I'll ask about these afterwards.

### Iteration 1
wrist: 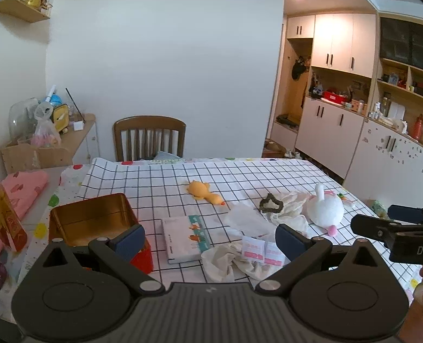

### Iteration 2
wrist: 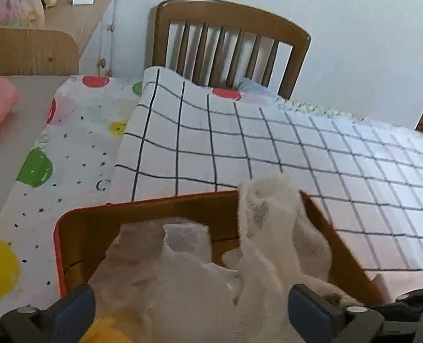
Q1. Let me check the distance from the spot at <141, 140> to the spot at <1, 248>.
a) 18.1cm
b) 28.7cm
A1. a)

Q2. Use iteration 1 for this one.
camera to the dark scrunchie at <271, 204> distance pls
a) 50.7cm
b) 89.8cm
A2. a)

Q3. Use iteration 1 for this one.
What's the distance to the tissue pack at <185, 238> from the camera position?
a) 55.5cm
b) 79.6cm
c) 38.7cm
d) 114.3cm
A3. c)

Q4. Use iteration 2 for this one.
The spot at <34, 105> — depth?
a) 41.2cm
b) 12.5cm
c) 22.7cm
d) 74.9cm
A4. a)

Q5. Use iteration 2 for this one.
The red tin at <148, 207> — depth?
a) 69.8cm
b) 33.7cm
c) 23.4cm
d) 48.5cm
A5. c)

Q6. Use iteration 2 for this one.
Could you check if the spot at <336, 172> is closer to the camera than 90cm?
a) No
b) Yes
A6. b)

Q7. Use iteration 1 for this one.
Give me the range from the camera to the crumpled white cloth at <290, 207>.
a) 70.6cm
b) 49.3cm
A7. b)

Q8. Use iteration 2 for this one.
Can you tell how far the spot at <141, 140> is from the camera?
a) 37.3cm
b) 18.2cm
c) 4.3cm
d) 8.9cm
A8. a)

